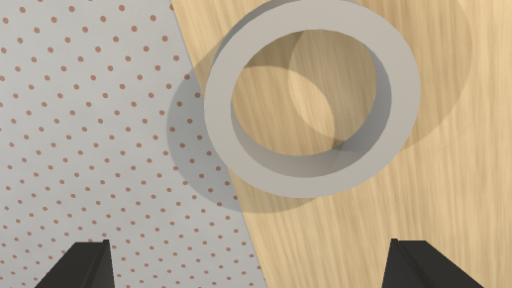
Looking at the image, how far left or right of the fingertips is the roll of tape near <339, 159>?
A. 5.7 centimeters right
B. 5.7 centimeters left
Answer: A.
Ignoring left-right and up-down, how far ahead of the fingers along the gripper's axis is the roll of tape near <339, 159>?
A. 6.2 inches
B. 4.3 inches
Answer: B.
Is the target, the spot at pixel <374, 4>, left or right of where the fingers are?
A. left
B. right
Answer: B.
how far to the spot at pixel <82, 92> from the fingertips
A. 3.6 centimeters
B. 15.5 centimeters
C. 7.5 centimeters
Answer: B.
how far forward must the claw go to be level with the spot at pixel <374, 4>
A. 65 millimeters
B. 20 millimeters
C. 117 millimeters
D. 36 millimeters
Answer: C.
